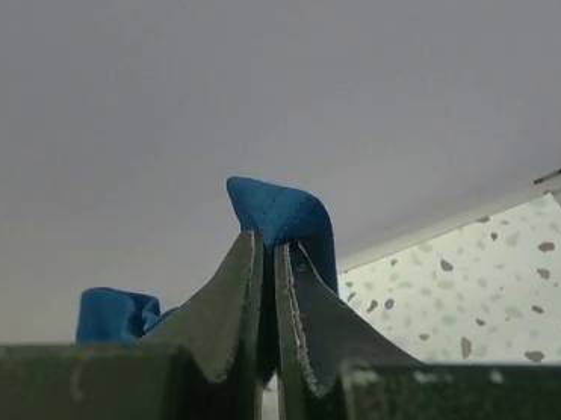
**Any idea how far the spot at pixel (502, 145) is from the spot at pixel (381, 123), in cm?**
about 17.8 centimeters

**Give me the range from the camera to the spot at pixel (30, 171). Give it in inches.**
about 26.4 inches

